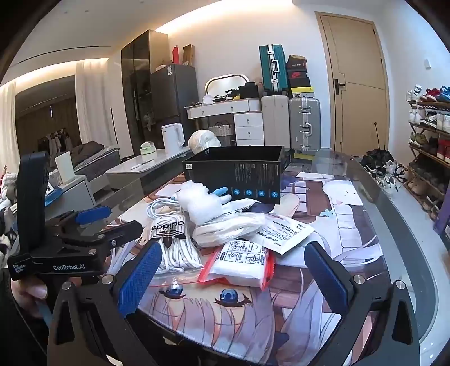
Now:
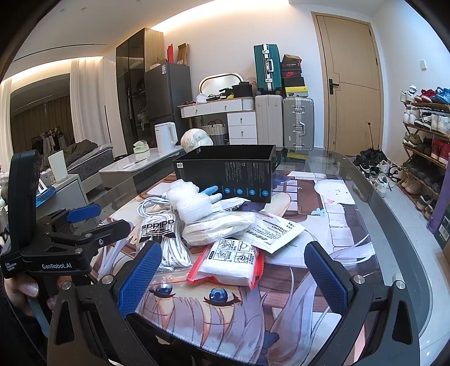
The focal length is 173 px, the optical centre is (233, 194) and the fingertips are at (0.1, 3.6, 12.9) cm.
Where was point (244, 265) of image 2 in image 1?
[255, 266]
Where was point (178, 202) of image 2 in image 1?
[188, 203]
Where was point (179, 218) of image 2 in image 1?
[189, 219]
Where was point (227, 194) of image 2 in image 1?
[237, 195]
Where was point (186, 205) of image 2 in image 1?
[197, 206]
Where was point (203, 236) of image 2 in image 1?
[214, 237]
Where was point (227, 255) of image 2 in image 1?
[238, 256]
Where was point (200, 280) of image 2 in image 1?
[210, 281]
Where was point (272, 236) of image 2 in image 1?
[282, 237]
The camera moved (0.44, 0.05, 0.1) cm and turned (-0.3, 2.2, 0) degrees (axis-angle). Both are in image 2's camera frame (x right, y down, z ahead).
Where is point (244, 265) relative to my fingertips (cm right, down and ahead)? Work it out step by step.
Match in image 1: (255, 266)
Lens distortion: small
With the camera's turn undone = (255, 266) rotated by (0.3, -2.2, 0) degrees = (248, 265)
Disparity in x = 248 - 244 = 4 px, too small to triangulate
Depth by eye ≈ 14.8 cm
Right of the camera ≈ 1.0 cm
Down from the camera ≈ 6.4 cm
From the fingertips = (right, down, depth) - fingertips = (1.0, 6.4, 14.8) - (0.1, 3.6, 12.9) = (0.9, 2.8, 1.9) cm
Would closing now pinch that exact spot? no
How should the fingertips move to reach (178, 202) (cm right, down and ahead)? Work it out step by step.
Match in image 1: (188, 203)
Lens distortion: small
With the camera's turn undone = (188, 203) rotated by (0.3, -2.2, 0) degrees = (181, 202)
Disparity in x = 181 - 178 = 3 px, too small to triangulate
Depth by eye ≈ 20.7 cm
Right of the camera ≈ -6.9 cm
Down from the camera ≈ 0.9 cm
From the fingertips = (right, down, depth) - fingertips = (-6.9, 0.9, 20.7) - (0.1, 3.6, 12.9) = (-7.0, -2.7, 7.8) cm
Would closing now pinch that exact spot? no
